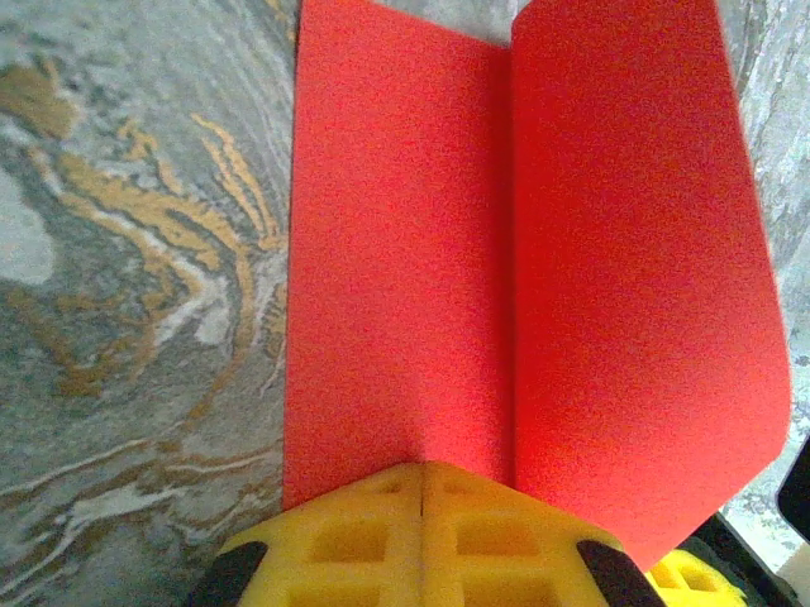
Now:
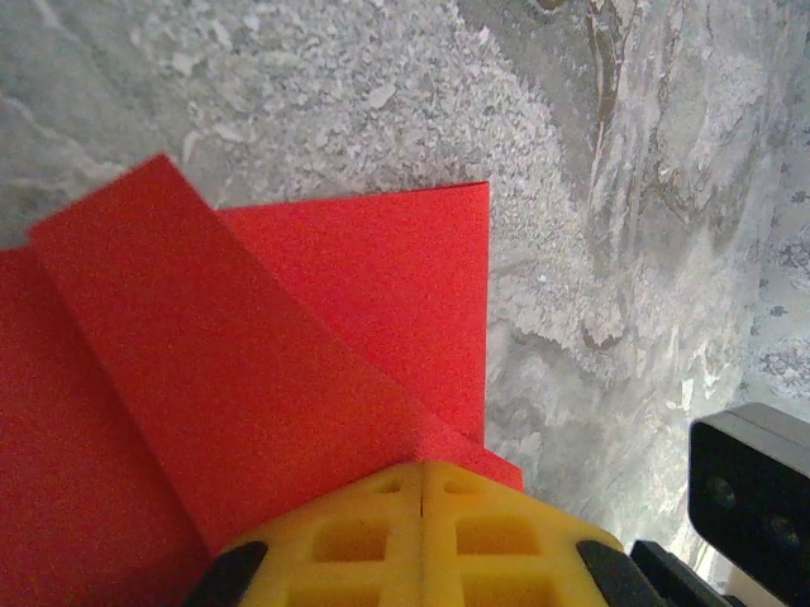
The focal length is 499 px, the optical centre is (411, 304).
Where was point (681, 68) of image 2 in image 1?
[792, 80]
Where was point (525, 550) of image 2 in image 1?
on the gripper
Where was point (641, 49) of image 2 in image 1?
[772, 49]
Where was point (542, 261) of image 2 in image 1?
hidden
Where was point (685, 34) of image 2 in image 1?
[801, 51]
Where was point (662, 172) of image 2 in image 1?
[757, 169]
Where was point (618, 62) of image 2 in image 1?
[756, 52]
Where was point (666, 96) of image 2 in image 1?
[776, 101]
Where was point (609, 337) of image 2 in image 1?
hidden
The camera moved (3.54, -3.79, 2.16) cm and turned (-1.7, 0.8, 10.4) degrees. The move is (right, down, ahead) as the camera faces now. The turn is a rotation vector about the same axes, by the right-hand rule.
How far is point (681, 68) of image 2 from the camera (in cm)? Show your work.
Match in image 1: (792, 80)
Lens distortion: small
With the camera's turn undone = (792, 80) rotated by (1.7, -0.8, -10.4) degrees = (739, -1)
Shift in y = -1 - 68 = -69 px
Pixels from centre = -1 - 304 = -305 px
Depth = (focal length * move down - pixels from centre * move ahead) / shift = (499 * (-3.79) - (-305) * 2.16) / (-69) = (-1891.21 - (-658.8)) / (-69) = -1232.41 / (-69) = 17.9 cm
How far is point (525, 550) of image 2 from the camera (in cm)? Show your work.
Match in image 1: it moves with the camera, so can't triangulate
Estimated depth: about 6.9 cm
